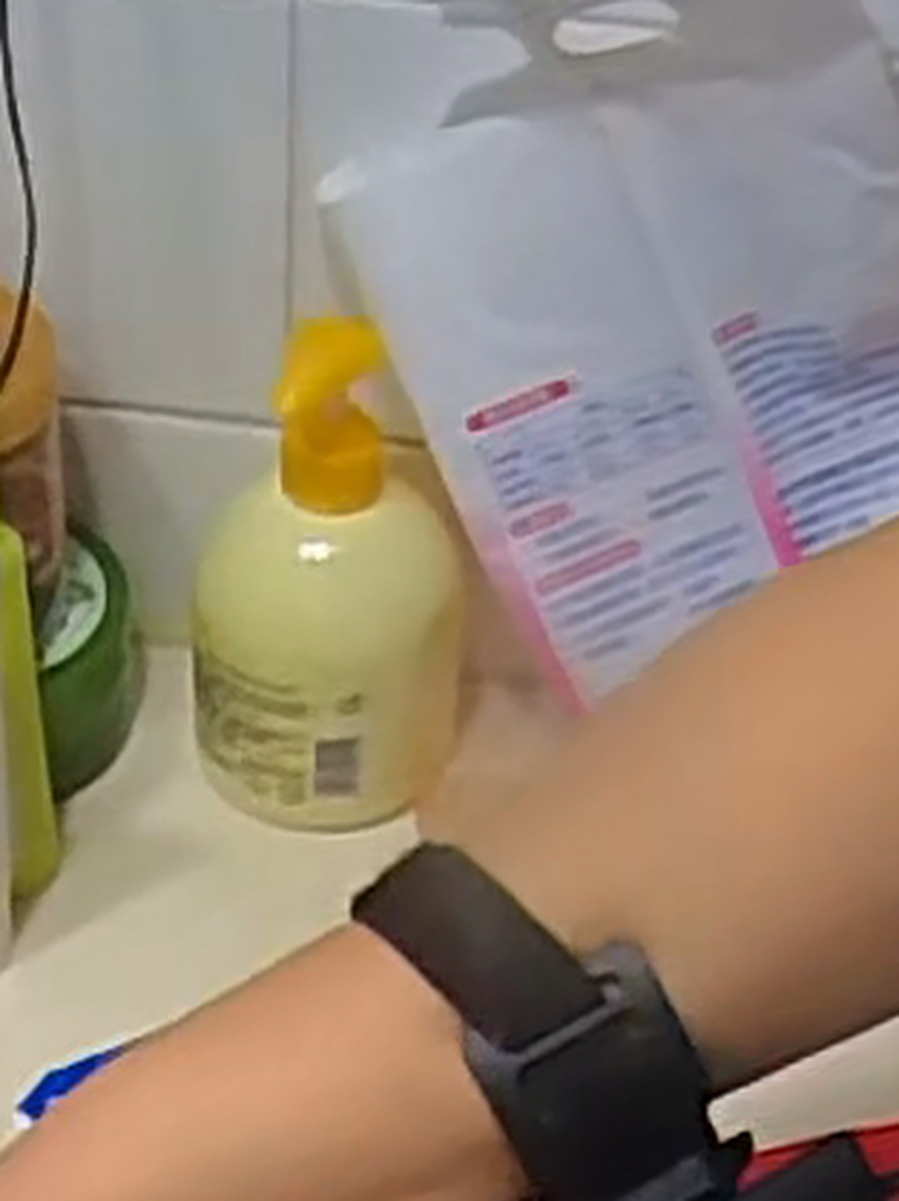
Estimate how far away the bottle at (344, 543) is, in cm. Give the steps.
Edges: (328, 316), (328, 832)
Actual span ≈ 16.0 cm
Apparent span = 832 - 316 = 516 px
Focal length ≈ 2050 px
Depth = focal length · actual span / apparent span = 2050 · 16.0 / 516 = 63.6 cm
